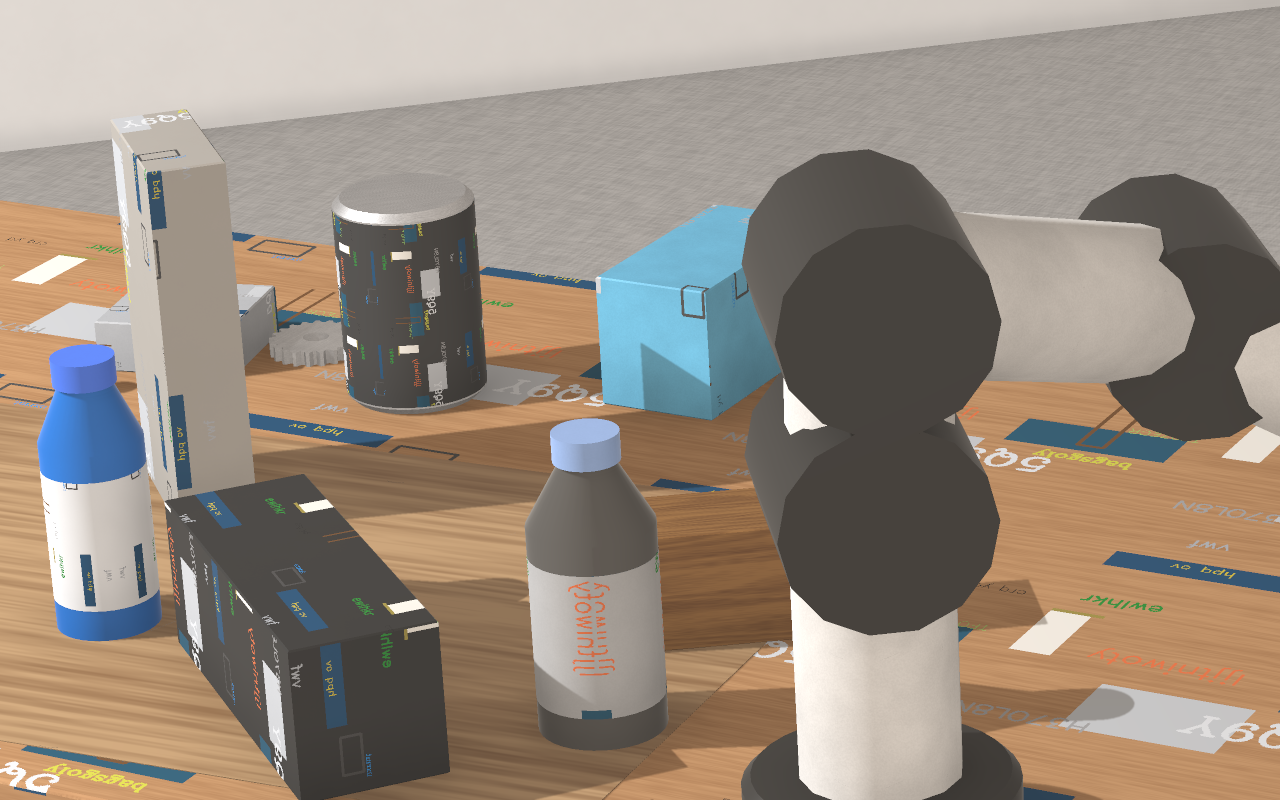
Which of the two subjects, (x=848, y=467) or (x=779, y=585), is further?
(x=779, y=585)

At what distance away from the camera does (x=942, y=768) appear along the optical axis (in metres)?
1.878

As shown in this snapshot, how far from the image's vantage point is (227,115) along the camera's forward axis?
5557 millimetres

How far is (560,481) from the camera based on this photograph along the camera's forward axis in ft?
6.535

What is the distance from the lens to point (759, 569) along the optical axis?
82.76 inches

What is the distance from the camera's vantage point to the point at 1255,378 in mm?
1944

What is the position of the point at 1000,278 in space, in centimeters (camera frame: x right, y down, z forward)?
(14.3, -4.8, 183.9)

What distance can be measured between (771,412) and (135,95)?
3.729 metres

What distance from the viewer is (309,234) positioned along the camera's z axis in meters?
5.169

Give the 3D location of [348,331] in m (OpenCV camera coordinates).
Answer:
(-0.151, -0.036, 2.411)

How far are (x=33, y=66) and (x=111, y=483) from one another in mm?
3417

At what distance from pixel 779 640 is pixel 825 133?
3320 mm

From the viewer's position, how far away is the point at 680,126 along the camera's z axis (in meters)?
5.462

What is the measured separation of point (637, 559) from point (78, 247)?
0.787m

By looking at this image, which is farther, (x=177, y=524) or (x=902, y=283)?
(x=177, y=524)

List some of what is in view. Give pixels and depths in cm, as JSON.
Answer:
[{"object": "gear", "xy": [308, 344], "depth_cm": 249.6}]

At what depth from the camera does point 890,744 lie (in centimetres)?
186.4

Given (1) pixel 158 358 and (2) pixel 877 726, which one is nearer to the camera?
(2) pixel 877 726
